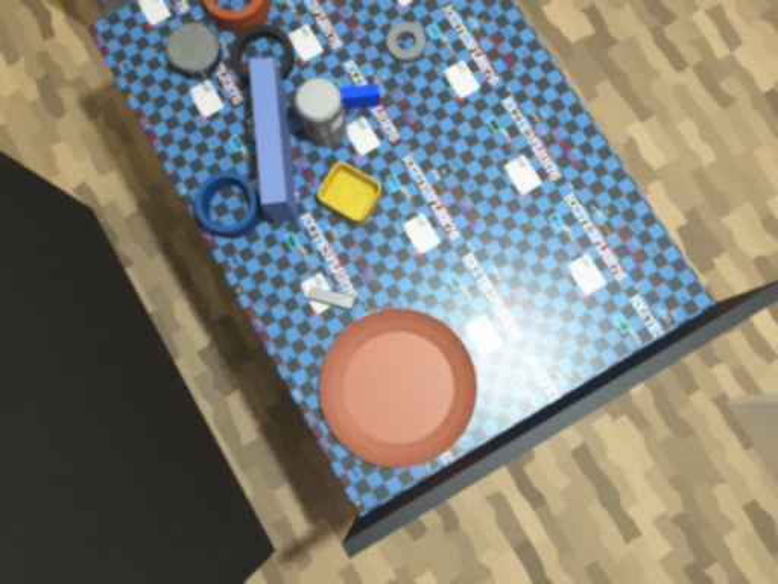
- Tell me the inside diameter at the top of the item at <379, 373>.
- 233 mm
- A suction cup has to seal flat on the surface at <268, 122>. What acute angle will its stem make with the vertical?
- 0°
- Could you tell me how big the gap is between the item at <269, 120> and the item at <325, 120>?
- 27 mm
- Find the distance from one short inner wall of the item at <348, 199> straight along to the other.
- 77 mm
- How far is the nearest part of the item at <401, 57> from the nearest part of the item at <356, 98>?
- 63 mm
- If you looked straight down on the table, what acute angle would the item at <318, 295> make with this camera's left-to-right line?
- 15°
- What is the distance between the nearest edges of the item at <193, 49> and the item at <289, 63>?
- 19 mm
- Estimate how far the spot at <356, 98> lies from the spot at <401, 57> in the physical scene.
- 108 mm
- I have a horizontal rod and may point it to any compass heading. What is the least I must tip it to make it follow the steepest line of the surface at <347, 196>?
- 0°
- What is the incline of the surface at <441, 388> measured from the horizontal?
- 0°
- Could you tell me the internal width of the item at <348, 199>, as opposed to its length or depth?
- 64 mm
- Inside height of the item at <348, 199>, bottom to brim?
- 37 mm
